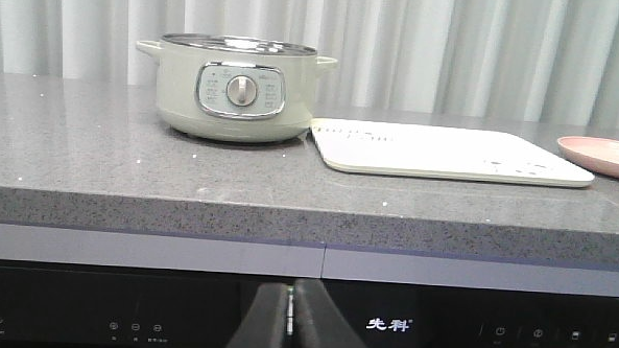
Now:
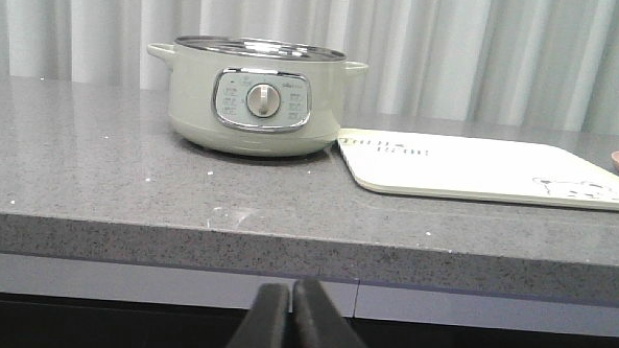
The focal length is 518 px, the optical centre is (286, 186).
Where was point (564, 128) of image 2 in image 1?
[523, 118]
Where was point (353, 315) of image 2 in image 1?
[321, 276]
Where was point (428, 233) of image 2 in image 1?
[385, 203]
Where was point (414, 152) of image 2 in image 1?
[381, 138]
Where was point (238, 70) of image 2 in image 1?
[219, 64]
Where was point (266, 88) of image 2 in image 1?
[244, 79]
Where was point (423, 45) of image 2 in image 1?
[393, 42]
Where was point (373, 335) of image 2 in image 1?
[337, 292]
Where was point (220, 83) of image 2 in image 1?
[203, 75]
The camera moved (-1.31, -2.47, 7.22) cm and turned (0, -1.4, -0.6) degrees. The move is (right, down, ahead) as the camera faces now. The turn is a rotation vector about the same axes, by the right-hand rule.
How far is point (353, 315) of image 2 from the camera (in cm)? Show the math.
Match in image 1: (321, 276)
Lens distortion: small
With the camera's turn undone = (321, 276) rotated by (0, 1.4, 0.6) degrees = (333, 277)
Disparity in y = 277 - 315 = -38 px
Pixels from centre = 277 - 186 = 91 px
Depth = (focal length * move down - pixels from centre * move ahead) / disparity = (518 * (-2.47) - 91 * 7.22) / (-38) = (-1279.46 - 657.02) / (-38) = -1936.48 / (-38) = 51.0 cm
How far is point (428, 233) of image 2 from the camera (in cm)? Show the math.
Match in image 1: (385, 203)
Lens distortion: small
With the camera's turn undone = (385, 203) rotated by (0, 1.4, 0.6) degrees = (398, 204)
Disparity in x = 398 - 428 = -30 px
Pixels from centre = 398 - 286 = 112 px
Depth = (focal length * move right - pixels from centre * move ahead) / disparity = (518 * (-1.31) - 112 * 7.22) / (-30) = (-678.58 - 808.64) / (-30) = -1487.22 / (-30) = 49.6 cm
